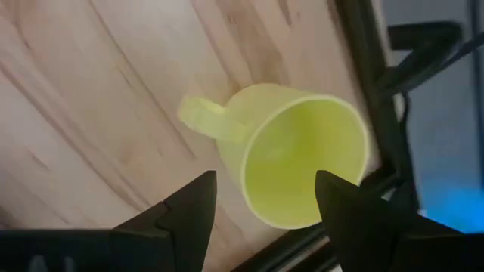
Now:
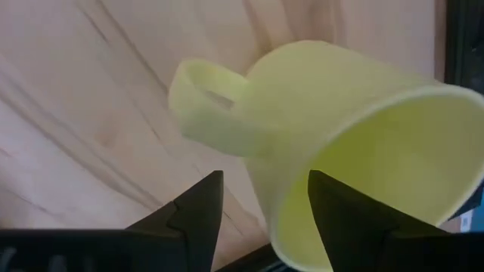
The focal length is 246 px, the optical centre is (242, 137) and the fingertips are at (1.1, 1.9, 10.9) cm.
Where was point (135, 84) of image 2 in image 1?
[148, 116]
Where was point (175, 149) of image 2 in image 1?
[175, 164]
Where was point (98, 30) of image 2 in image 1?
[126, 79]
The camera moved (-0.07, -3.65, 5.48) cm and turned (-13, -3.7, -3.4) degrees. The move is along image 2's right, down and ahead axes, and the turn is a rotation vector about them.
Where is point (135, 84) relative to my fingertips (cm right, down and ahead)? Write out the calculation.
Same point in image 1: (148, 116)
Lens distortion: small
Corrected for the turn = (148, 116) rotated by (13, 3.7, 3.4) degrees = (165, 53)
Shift in y = 53 − 84 = -31 px
Pixels from centre = 53 − 137 = -84 px
Depth = (focal length × move down − pixels from centre × move ahead) ÷ shift = (246 × (-3.65) − (-84) × 5.48) ÷ (-31) = (-897.9 − (-460.32)) ÷ (-31) = -437.58 ÷ (-31) = 14.1 cm
Right of the camera = (x − centre x) × depth ÷ focal length = (135 − 242) × 14.1 ÷ 246 = -6.1 cm
Down from the camera = (y − centre y) × depth ÷ focal length = (84 − 137) × 14.1 ÷ 246 = -3.0 cm
From the fingertips = (right, down, depth) − fingertips = (-6.1, -3.0, 14.1) − (1.1, 1.9, 10.9) = (-7.2, -4.9, 3.2) cm
If I closed now, would that point be between the fingertips? no
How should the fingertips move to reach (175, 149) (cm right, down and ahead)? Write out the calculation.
Same point in image 1: (175, 164)
Lens distortion: small
Corrected for the turn = (175, 164) rotated by (13, 3.7, 3.4) degrees = (192, 104)
Shift in y = 104 − 149 = -45 px
Pixels from centre = 104 − 137 = -33 px
Depth = (focal length × move down − pixels from centre × move ahead) ÷ shift = (246 × (-3.65) − (-33) × 5.48) ÷ (-45) = (-897.9 − (-180.84)) ÷ (-45) = -717.06 ÷ (-45) = 15.9 cm
Right of the camera = (x − centre x) × depth ÷ focal length = (175 − 242) × 15.9 ÷ 246 = -4.3 cm
Down from the camera = (y − centre y) × depth ÷ focal length = (149 − 137) × 15.9 ÷ 246 = 0.8 cm
From the fingertips = (right, down, depth) − fingertips = (-4.3, 0.8, 15.9) − (1.1, 1.9, 10.9) = (-5.4, -1.1, 5.0) cm
If I closed now, would that point be between the fingertips? no
